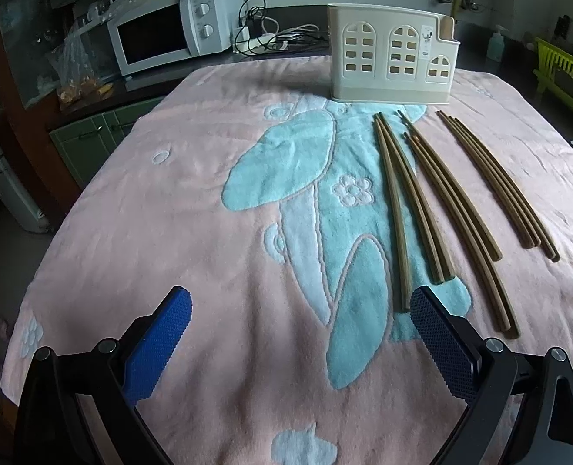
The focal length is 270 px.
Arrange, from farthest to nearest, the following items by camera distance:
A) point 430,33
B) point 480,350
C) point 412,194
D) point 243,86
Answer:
point 243,86, point 430,33, point 412,194, point 480,350

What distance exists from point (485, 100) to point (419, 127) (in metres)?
0.23

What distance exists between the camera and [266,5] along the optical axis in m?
0.79

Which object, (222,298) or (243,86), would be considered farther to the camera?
(243,86)

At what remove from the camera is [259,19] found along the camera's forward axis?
0.67 m

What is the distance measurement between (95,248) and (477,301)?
33.1 cm

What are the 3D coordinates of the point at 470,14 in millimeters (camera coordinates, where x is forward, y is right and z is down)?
(640, 777, -915)

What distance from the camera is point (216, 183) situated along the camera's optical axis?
254 mm

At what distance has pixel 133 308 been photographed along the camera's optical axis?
0.17 metres

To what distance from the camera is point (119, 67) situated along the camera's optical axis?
706 millimetres

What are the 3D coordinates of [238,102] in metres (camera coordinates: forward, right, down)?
(0.372, -0.076, -0.197)

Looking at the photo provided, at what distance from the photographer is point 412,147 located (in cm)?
26.2

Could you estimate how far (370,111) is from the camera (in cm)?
31.8

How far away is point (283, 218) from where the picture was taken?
219 mm

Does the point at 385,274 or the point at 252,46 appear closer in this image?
the point at 385,274

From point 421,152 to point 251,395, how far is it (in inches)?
10.58

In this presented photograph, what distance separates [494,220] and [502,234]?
17mm

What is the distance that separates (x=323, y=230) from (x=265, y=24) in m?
0.87

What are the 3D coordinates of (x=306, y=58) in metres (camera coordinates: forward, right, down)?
(0.509, 0.041, -0.388)

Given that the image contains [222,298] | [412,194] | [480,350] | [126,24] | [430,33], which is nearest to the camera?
[480,350]

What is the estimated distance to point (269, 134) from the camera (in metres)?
0.30

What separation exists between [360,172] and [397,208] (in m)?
0.06

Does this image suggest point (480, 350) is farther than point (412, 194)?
No
